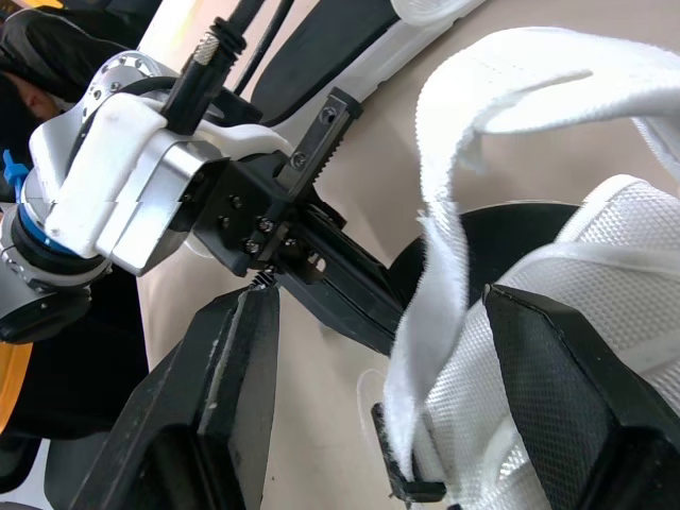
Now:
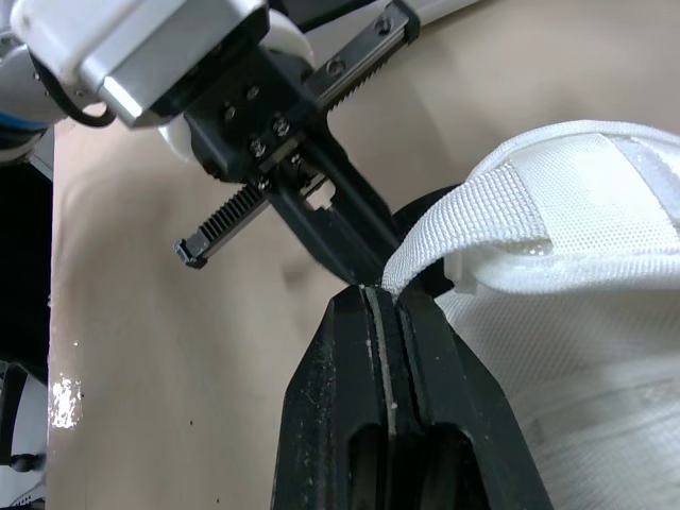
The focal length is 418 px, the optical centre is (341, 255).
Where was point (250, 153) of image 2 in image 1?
[247, 252]
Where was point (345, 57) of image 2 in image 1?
[303, 150]
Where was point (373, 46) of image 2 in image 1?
[324, 133]
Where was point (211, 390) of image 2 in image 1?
[283, 446]
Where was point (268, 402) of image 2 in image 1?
[328, 450]
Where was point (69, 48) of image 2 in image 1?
[81, 240]
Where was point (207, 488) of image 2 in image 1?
out of view
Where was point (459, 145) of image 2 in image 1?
hidden
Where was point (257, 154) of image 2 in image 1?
[253, 251]
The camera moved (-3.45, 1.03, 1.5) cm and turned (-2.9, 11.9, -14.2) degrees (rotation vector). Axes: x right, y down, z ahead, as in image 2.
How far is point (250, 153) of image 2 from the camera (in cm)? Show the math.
Match in image 1: (247, 252)
Lens distortion: small
Corrected for the turn = (247, 252) rotated by (2.9, -11.9, 14.2) degrees = (157, 194)
Shift in x = 157 - 250 = -93 px
Pixels from centre = 157 - 341 = -184 px
Depth = (focal length * move right - pixels from centre * move ahead) / shift = (418 * (-3.45) - (-184) * 1.5) / (-93) = (-1442.1 - (-276)) / (-93) = -1166.1 / (-93) = 12.5 cm
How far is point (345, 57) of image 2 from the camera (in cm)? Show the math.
Match in image 1: (303, 150)
Lens distortion: small
Corrected for the turn = (303, 150) rotated by (2.9, -11.9, 14.2) degrees = (244, 106)
Shift in x = 244 - 345 = -101 px
Pixels from centre = 244 - 341 = -97 px
Depth = (focal length * move right - pixels from centre * move ahead) / shift = (418 * (-3.45) - (-97) * 1.5) / (-101) = (-1442.1 - (-145.5)) / (-101) = -1296.6 / (-101) = 12.8 cm
